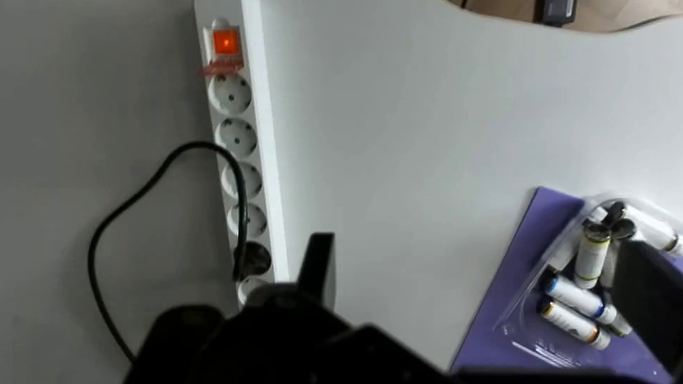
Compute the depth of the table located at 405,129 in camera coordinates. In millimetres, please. 504 mm, roughly.
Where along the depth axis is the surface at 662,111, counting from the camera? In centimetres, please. It's about 45.5 cm away.
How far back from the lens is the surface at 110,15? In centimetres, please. Depth: 52.0 cm.
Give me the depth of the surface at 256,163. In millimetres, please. I'd say 507 mm.
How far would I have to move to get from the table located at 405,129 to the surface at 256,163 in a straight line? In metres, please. I get 0.148 m.
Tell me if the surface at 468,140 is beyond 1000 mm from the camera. no
